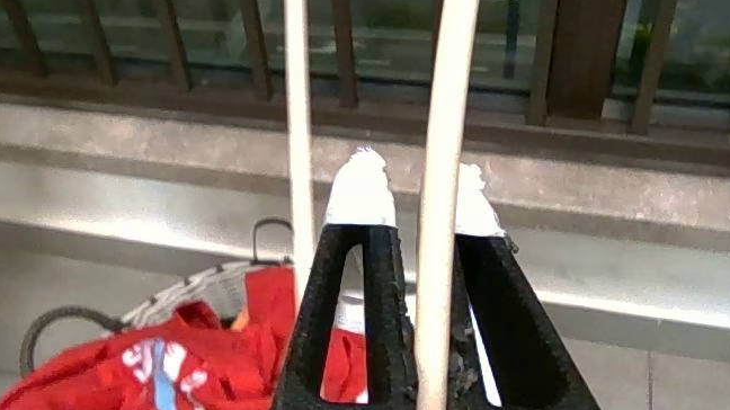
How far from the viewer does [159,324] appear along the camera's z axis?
74.6cm

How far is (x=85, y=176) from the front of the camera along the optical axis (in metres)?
1.15

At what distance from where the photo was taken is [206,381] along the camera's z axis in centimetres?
60.7

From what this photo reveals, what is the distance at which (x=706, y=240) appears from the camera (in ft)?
2.88

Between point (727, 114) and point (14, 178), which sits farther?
point (14, 178)

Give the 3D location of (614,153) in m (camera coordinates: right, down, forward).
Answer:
(0.312, -0.065, 0.936)

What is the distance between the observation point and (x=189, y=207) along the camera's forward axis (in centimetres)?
113.4

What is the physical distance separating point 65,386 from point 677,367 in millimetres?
778

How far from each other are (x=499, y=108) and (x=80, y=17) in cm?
59.7

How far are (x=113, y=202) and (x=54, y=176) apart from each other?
10.4 cm

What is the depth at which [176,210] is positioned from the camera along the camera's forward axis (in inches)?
44.97

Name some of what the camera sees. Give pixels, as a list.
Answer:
- white hanger (446, 80)

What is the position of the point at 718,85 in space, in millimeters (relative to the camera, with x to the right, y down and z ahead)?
(424, -145, 899)

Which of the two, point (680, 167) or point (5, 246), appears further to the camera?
point (5, 246)

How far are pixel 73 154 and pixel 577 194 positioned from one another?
2.335ft

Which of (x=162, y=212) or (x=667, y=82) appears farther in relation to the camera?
(x=162, y=212)

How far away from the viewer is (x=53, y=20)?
1.08 m

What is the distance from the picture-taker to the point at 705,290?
0.97m
